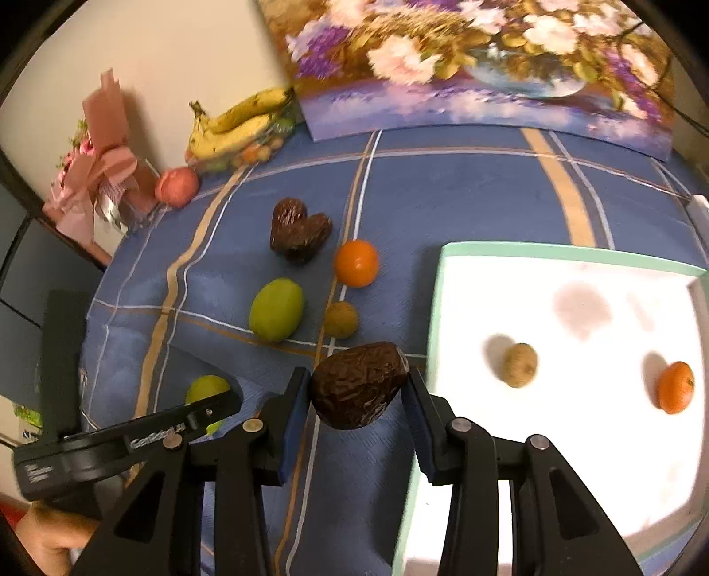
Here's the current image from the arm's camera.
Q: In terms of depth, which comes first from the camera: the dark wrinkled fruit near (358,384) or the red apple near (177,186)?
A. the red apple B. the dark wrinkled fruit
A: B
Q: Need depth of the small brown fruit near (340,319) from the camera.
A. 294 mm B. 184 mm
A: B
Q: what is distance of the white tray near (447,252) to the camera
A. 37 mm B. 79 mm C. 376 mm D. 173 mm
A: D
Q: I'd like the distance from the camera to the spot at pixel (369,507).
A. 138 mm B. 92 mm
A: A
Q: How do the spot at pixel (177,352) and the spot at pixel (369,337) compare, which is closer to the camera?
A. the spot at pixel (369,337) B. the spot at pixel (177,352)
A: A
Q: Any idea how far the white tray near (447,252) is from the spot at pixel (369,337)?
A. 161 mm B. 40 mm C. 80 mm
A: C
